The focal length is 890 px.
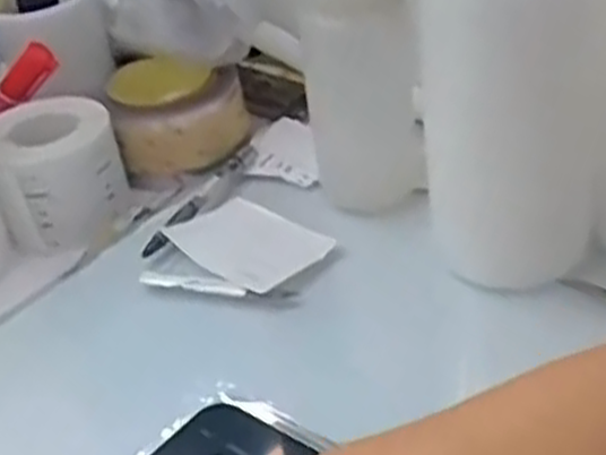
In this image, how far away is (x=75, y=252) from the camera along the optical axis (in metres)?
0.630

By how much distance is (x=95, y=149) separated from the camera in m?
0.630

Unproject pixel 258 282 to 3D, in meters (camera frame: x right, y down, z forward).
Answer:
(-0.028, 0.034, 0.558)

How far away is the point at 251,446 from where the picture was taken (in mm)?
440

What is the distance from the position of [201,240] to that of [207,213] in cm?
3.3

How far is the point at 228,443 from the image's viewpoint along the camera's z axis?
44.3 cm

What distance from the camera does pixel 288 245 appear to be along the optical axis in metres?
0.585

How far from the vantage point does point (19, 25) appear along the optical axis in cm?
71.7

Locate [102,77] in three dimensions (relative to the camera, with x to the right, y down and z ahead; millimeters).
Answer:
(-169, -127, 760)

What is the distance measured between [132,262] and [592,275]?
292mm

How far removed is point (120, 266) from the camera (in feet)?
1.940

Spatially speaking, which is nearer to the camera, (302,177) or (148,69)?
(302,177)

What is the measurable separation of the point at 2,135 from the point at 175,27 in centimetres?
14.2

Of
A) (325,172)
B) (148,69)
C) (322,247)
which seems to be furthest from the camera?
(148,69)

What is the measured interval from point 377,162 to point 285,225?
77 mm

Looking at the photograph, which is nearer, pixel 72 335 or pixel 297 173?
pixel 72 335

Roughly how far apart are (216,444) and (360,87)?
0.259m

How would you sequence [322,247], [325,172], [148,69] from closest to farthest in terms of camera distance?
[322,247], [325,172], [148,69]

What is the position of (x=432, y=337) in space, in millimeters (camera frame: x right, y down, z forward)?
(89, 75, 608)

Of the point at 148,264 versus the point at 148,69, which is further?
the point at 148,69

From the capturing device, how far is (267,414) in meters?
0.457

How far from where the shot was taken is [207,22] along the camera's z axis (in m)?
0.632

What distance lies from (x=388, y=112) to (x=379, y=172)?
47 mm
